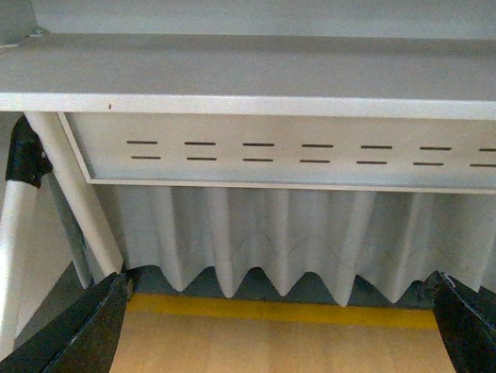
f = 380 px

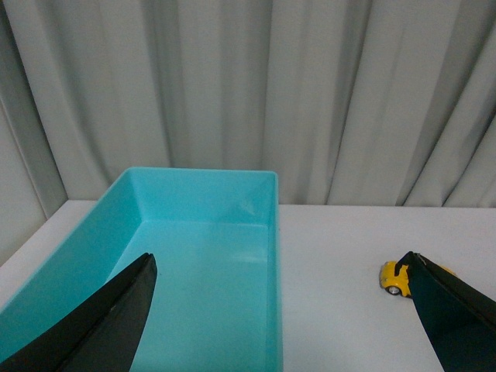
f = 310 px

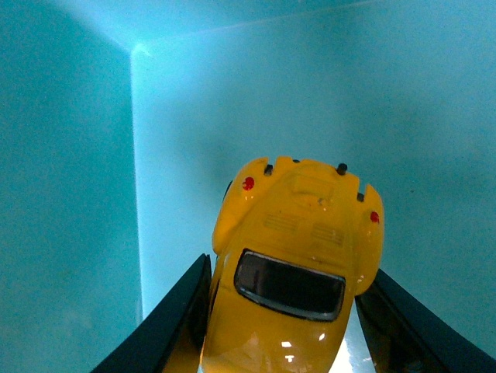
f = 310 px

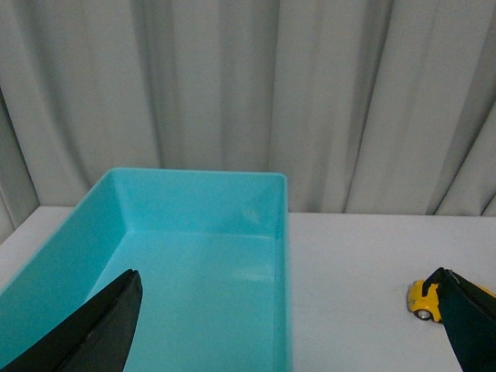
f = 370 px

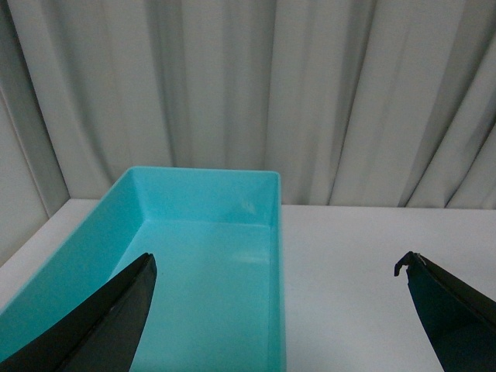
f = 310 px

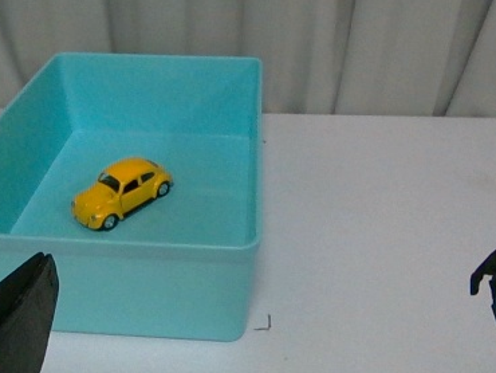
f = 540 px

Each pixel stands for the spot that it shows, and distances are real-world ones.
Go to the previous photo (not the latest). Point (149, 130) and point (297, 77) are 0.25 m apart.
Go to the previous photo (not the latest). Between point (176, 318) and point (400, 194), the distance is 0.44 m.
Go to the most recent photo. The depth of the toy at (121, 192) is 0.48 m.
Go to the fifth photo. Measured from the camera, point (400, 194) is 0.57 m away.
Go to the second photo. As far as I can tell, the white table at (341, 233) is 0.52 m from the camera.
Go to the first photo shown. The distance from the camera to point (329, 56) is 0.49 m.
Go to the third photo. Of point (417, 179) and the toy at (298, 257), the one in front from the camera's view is the toy at (298, 257).
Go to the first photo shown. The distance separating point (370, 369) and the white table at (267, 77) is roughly 0.54 m.
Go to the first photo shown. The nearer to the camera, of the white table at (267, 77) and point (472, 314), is point (472, 314).
